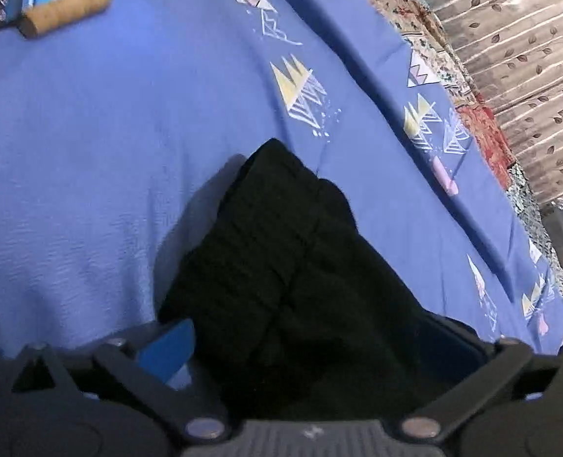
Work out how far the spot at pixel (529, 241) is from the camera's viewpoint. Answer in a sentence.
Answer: That's 0.744 m.
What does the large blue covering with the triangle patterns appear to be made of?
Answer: It appears to be made of woven fabric.
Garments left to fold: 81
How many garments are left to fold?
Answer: 81 garments
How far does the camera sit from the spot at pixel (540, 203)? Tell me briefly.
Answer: Depth: 1.313 m.
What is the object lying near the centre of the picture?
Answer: It is a dark piece of cloth that appears to be a garment.
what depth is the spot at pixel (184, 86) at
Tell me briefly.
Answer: About 0.244 m.
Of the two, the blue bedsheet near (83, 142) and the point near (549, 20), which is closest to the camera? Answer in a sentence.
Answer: Pretty sure it's the blue bedsheet.
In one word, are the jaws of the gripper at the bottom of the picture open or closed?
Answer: Open
